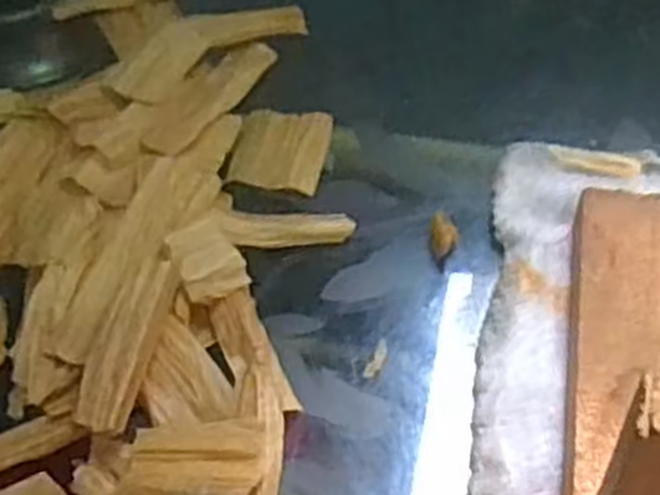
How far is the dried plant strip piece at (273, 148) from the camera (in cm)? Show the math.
Edges: (231, 154), (329, 153)
Real size ≈ 4.5 cm
Size in pixels = √((329 - 231)² + (154 - 153)²) = 98 px
Focal length ≈ 940 px
Depth = focal length · real size / size in pixels = 940 · 4.5 / 98 = 43.2 cm
